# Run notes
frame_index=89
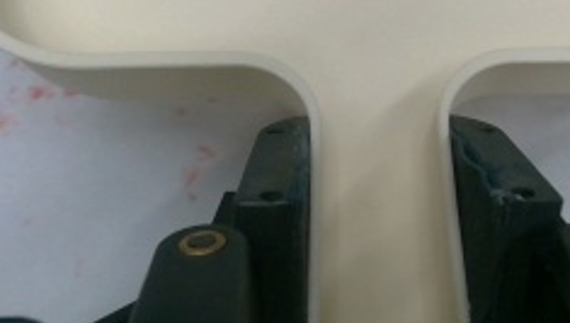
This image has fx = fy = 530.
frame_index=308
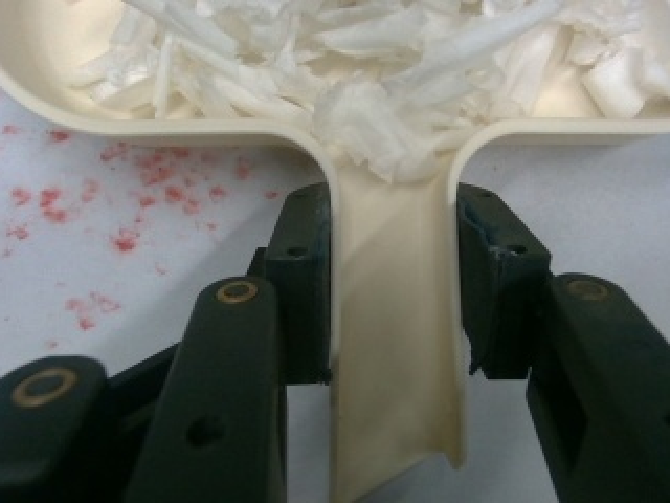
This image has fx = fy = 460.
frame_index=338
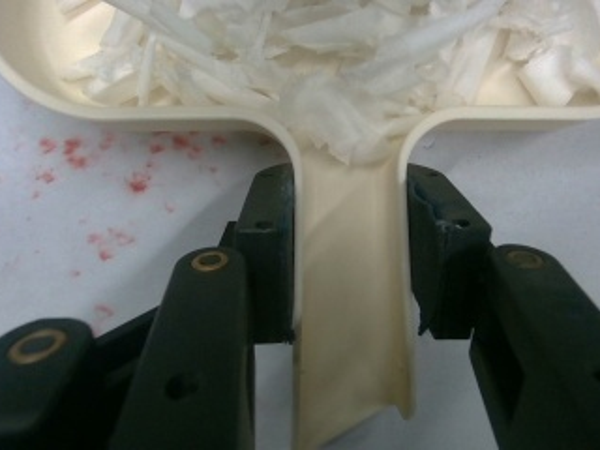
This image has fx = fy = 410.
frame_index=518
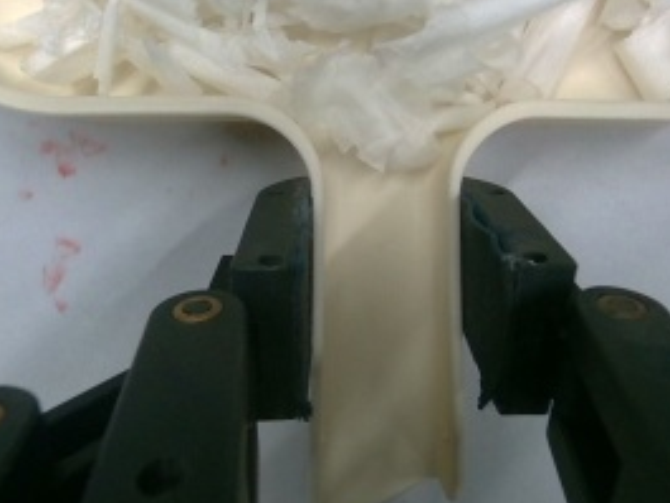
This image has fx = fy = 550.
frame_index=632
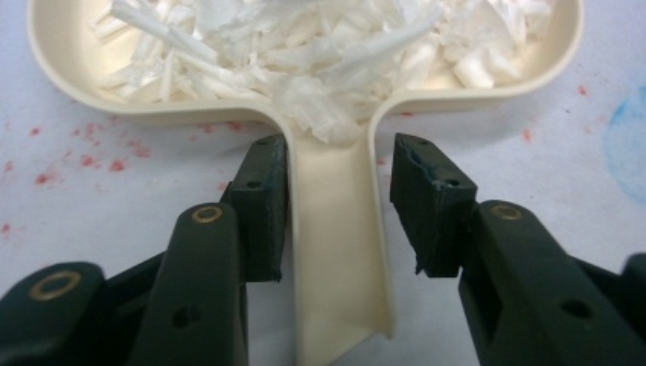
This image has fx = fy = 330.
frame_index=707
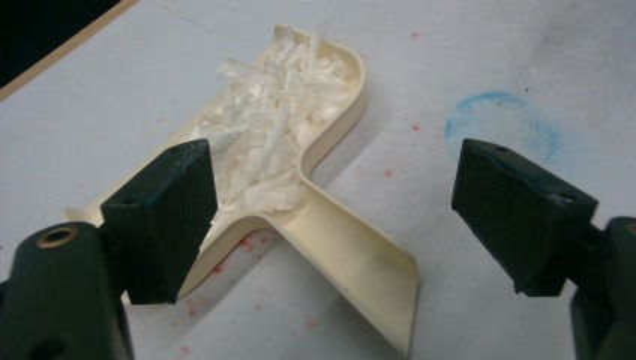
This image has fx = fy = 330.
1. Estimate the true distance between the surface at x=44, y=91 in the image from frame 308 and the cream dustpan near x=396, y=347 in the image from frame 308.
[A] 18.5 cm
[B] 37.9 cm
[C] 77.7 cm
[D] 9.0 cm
D
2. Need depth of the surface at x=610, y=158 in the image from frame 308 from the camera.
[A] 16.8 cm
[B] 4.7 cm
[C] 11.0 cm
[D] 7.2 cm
C
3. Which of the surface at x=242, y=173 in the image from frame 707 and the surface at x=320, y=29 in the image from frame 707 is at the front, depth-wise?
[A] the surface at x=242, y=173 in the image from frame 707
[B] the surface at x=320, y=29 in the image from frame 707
A
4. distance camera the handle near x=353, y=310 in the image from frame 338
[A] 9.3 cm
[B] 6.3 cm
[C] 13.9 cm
A
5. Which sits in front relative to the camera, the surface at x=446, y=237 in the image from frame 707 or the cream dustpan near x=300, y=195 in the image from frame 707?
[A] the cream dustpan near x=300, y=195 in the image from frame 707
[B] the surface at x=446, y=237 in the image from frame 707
B
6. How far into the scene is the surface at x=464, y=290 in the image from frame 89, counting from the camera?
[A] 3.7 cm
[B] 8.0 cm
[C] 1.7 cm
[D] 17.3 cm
B
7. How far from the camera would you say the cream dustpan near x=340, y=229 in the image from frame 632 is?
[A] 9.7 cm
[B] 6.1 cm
A
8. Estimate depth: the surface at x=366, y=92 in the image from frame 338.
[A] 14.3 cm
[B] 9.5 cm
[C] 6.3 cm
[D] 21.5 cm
B
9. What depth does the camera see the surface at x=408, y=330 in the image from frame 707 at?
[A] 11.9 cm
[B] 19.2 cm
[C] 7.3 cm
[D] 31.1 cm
A
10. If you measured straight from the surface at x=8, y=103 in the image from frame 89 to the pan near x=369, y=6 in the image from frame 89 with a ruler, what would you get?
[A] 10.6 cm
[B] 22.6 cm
A
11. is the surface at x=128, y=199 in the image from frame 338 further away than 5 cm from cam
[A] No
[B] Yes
B
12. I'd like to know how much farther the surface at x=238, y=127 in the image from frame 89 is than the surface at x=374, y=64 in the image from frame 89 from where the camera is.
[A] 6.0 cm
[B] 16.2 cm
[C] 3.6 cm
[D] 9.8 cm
C
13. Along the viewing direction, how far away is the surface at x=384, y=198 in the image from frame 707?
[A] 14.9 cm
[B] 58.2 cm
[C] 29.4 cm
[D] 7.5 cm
A
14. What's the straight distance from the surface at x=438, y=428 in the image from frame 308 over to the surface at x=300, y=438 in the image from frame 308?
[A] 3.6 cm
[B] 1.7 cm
A
